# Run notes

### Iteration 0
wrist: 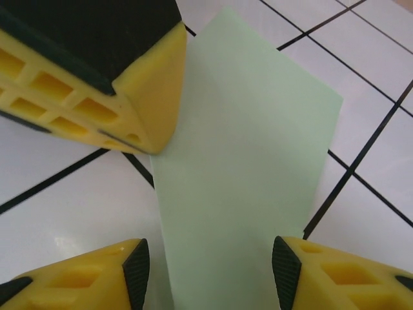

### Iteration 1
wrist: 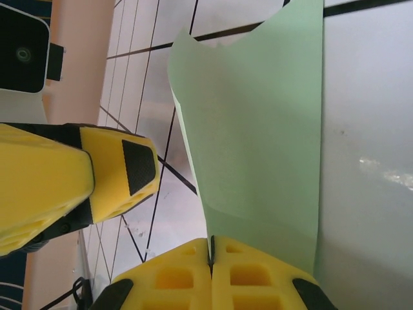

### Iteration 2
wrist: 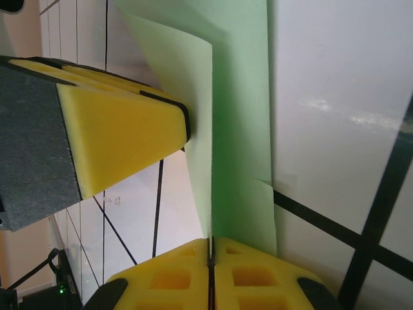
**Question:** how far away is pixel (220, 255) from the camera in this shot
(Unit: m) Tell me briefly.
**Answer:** I'd estimate 0.075 m.

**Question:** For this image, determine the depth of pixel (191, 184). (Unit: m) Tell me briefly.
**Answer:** Close to 0.111 m.

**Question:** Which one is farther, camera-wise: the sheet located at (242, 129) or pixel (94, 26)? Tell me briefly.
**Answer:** It's pixel (94, 26).

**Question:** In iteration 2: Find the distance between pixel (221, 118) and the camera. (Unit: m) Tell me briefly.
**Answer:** Roughly 0.091 m from the viewpoint.

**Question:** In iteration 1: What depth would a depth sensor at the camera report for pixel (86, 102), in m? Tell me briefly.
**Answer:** The camera is 0.569 m from pixel (86, 102).

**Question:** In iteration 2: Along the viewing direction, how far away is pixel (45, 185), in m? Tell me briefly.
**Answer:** I'd estimate 0.080 m.

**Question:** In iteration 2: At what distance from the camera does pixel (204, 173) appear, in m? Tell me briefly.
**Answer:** It's roughly 0.100 m from the lens.

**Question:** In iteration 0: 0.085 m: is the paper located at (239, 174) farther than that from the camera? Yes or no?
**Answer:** yes

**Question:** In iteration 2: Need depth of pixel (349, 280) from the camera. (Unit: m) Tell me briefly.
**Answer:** The camera is 0.063 m from pixel (349, 280).

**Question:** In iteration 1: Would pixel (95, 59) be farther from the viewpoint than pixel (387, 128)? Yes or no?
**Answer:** yes

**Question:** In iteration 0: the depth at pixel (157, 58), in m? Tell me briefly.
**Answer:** About 0.066 m.

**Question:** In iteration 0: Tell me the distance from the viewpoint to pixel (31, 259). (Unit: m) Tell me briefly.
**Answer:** Pixel (31, 259) sits about 0.097 m away.

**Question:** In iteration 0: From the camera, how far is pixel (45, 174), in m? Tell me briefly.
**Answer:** It's about 0.114 m away.

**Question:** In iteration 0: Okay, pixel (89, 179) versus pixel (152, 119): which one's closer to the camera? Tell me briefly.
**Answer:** Pixel (152, 119) is closest.

